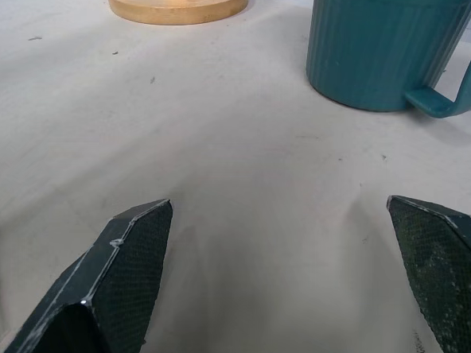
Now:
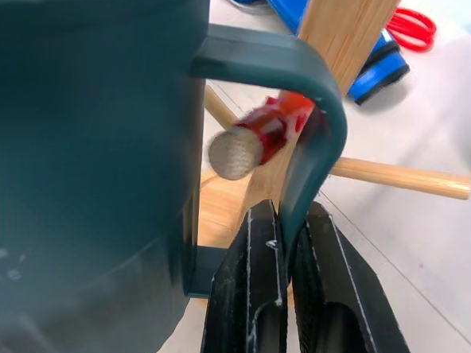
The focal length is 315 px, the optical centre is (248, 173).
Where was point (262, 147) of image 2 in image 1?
out of view
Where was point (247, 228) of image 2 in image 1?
on the gripper
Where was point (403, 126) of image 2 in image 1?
out of view
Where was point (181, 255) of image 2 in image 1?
on the gripper
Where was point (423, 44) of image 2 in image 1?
out of view
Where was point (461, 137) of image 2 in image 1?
out of view
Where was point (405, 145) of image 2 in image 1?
out of view
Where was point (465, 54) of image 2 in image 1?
out of view
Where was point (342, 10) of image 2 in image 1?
out of view
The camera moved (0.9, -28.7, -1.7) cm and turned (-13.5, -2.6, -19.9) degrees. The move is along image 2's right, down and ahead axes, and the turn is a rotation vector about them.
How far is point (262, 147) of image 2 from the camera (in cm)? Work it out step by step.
Same point in image 1: out of view, so can't triangulate
Depth by eye ~ 7.5 cm
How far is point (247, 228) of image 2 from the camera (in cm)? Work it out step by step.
Same point in image 1: it moves with the camera, so can't triangulate
Depth by eye ~ 7.7 cm
